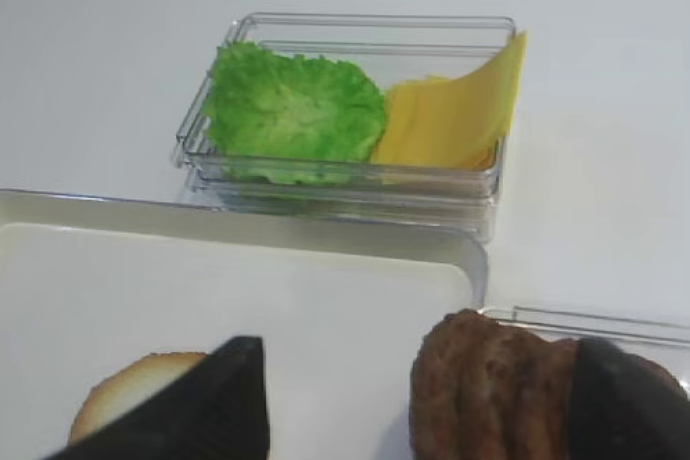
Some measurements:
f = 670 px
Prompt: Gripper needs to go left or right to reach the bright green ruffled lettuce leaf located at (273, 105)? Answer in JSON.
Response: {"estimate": "left"}

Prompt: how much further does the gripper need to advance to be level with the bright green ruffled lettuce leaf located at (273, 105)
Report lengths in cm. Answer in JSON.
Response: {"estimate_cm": 34.7}

